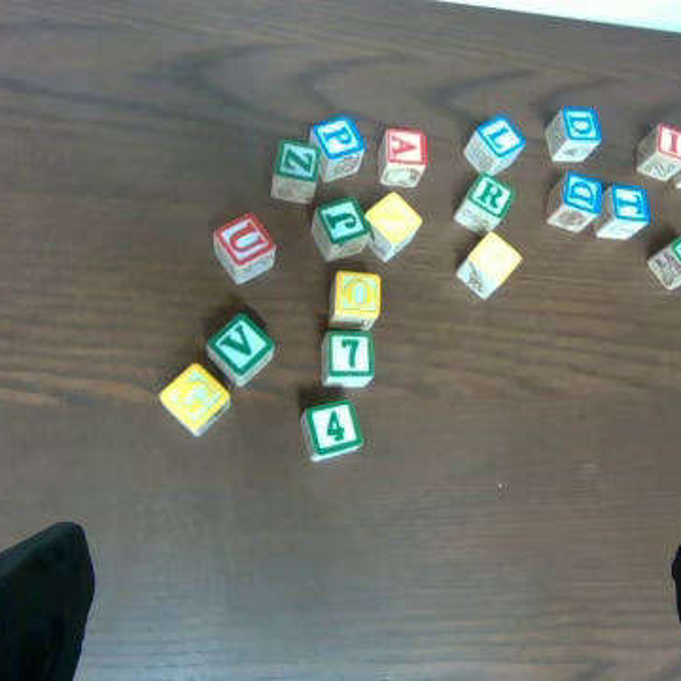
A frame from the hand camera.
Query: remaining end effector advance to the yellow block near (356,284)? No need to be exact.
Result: 310 mm
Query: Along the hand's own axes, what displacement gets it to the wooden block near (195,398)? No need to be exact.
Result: left: 108 mm; down: 118 mm; forward: 240 mm
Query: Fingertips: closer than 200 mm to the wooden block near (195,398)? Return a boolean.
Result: false
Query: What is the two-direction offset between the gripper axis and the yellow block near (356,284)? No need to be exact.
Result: left: 15 mm; down: 73 mm
